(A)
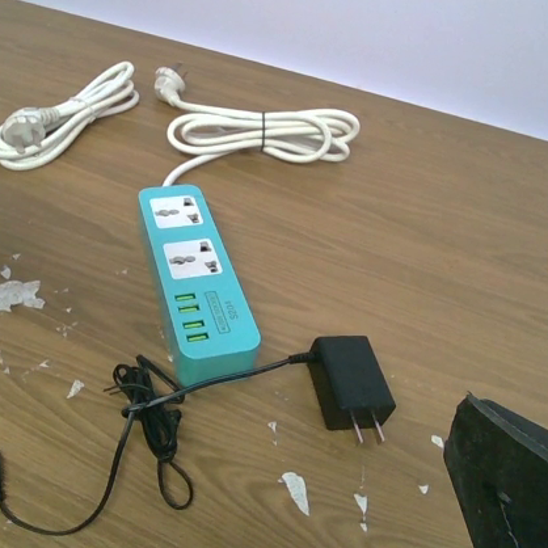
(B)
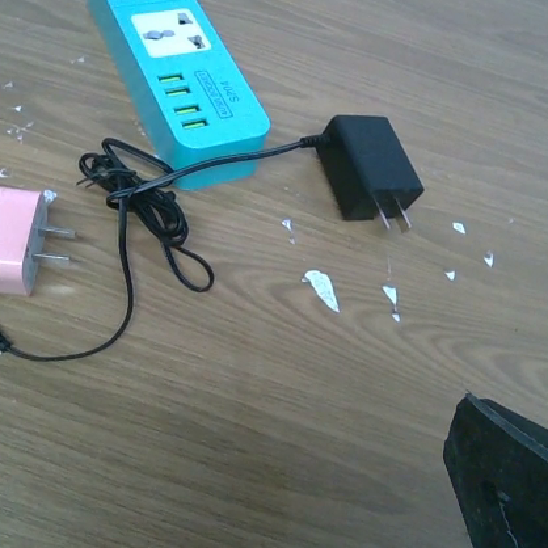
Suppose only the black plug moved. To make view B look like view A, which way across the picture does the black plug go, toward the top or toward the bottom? toward the bottom
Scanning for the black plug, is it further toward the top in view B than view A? yes
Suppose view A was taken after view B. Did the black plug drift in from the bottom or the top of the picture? the top
